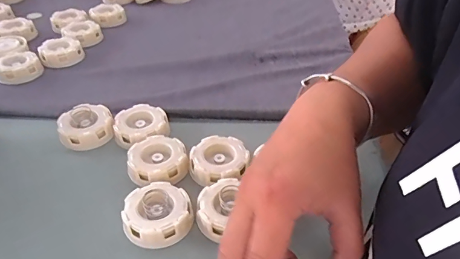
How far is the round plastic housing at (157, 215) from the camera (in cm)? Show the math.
Edge pixels: (120, 215), (194, 215)
True span ≈ 6.7 cm
Span in pixels = 194 - 120 = 74 px
Focal length ≈ 380 px
Depth = focal length · true span / span in pixels = 380 · 6.7 / 74 = 34.4 cm
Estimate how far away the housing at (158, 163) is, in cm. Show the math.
Edge pixels: (126, 161), (189, 161)
True span ≈ 6.6 cm
Span in pixels = 189 - 126 = 63 px
Depth = focal length · true span / span in pixels = 380 · 6.6 / 63 = 39.8 cm
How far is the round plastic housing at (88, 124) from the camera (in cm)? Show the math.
Edge pixels: (57, 126), (113, 126)
True span ≈ 6.6 cm
Span in pixels = 113 - 57 = 56 px
Depth = focal length · true span / span in pixels = 380 · 6.6 / 56 = 44.8 cm
